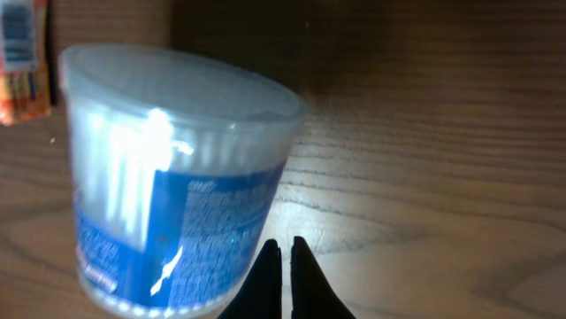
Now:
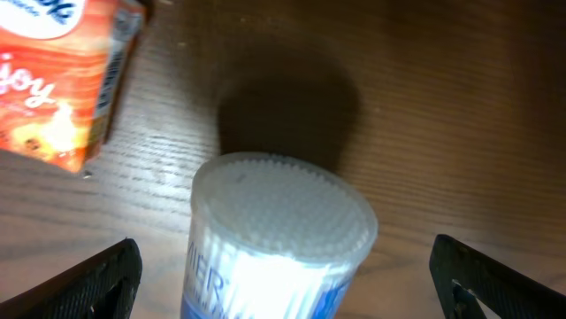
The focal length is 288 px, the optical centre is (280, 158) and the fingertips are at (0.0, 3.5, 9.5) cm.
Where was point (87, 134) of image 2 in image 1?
[4, 86]
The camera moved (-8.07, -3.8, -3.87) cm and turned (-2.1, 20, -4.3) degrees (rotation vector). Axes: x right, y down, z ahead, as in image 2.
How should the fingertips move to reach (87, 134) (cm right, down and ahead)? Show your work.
In image 1: (4, 86)
Lens distortion: small
With the camera's turn undone = (4, 86) rotated by (2.1, -20, 4.3) degrees = (-300, -15)
Disparity in x = -300 − 87 = -387 px
Pixels from centre = -300 − 280 = -580 px
Depth = (focal length × move right − pixels from centre × move ahead) / disparity = (288 × (-8.07) − (-580) × (-3.87)) / (-387) = (-2324.16 − 2244.6) / (-387) = -4568.76 / (-387) = 11.8 cm
Right of the camera = (x − centre x) × depth / focal length = (87 − 280) × 11.8 / 288 = -7.9 cm
Down from the camera = (y − centre y) × depth / focal length = (134 − 158) × 11.8 / 288 = -1.0 cm
From the fingertips = (right, down, depth) − fingertips = (-7.9, -1.0, 11.8) − (0.0, 3.5, 9.5) = (-7.9, -4.5, 2.3) cm
Would the fingertips close on that exact spot? no
